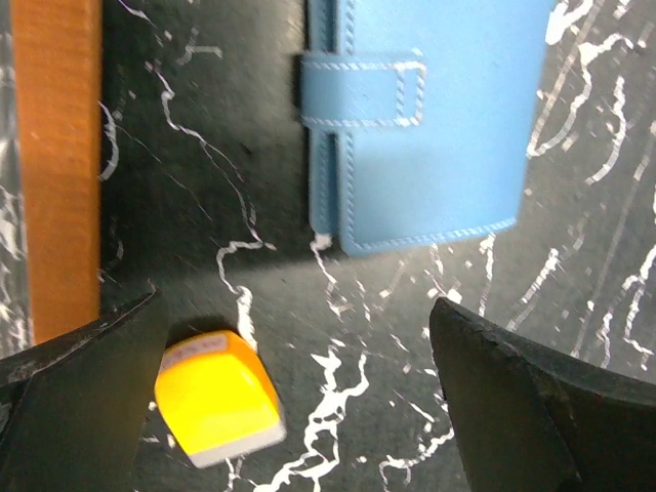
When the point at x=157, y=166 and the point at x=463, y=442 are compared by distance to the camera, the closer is the point at x=463, y=442.
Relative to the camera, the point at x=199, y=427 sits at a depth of 176 millimetres.
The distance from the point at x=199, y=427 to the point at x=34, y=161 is 116 millimetres.
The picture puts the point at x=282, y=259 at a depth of 176 millimetres.
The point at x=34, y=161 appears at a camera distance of 132 millimetres.
